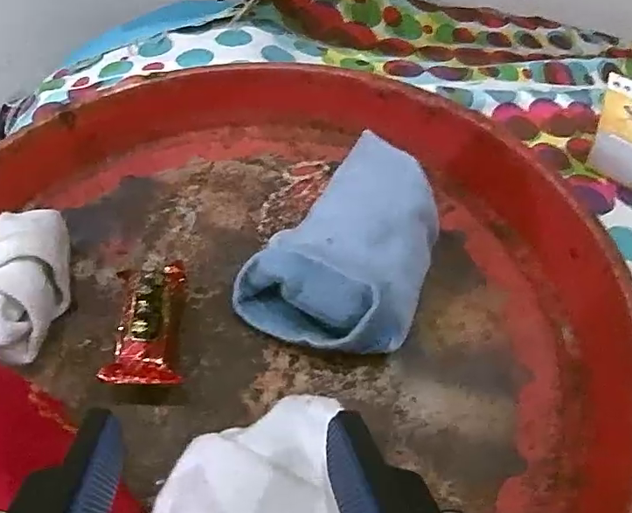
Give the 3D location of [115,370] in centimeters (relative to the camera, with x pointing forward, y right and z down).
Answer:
(18.2, -7.2, 4.2)

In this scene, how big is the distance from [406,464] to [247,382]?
0.067 m

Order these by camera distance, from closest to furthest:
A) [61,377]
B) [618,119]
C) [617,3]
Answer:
[61,377], [618,119], [617,3]

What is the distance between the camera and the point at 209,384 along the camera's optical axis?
7.75 inches

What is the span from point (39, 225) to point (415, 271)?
15.5 centimetres

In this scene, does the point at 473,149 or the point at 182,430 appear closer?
the point at 182,430

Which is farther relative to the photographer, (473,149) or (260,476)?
(473,149)

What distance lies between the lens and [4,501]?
0.397 ft

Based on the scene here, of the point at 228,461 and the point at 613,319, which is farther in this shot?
the point at 613,319

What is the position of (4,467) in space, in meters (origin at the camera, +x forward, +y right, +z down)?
(0.125, -0.087, 0.061)

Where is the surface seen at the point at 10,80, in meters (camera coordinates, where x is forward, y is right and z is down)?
(0.441, -0.290, -0.177)

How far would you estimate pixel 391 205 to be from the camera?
199 millimetres

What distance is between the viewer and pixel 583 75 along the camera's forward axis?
35.7 centimetres

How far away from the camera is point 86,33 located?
414 millimetres

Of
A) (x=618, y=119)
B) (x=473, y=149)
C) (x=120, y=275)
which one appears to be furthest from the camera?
(x=618, y=119)

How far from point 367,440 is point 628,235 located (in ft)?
0.738

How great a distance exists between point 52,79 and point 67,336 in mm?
210

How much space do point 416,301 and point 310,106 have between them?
5.42 inches

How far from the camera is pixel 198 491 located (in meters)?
0.125

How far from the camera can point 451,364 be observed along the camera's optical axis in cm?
20.4

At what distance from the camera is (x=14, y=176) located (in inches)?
9.86

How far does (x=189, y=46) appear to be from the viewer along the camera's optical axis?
32.8 centimetres

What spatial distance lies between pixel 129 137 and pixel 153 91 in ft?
0.099
